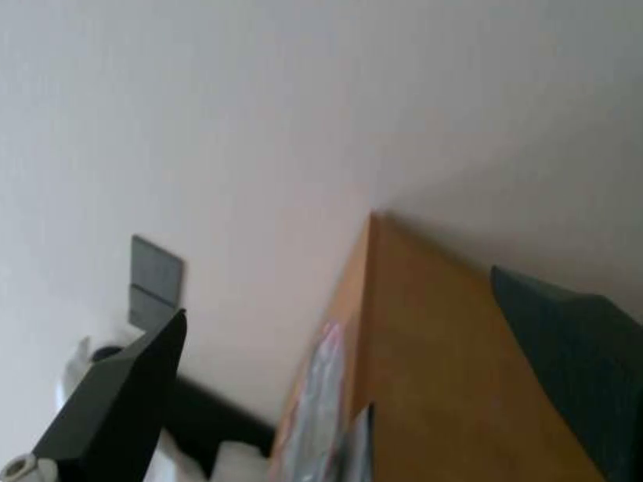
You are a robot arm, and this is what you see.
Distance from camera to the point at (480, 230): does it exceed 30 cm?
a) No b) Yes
b
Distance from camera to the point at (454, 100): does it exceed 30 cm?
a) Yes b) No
a
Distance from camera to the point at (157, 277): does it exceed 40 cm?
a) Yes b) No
a
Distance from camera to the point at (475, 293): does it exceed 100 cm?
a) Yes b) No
b
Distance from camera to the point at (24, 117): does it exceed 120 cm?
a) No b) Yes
a
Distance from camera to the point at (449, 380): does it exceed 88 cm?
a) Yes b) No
b
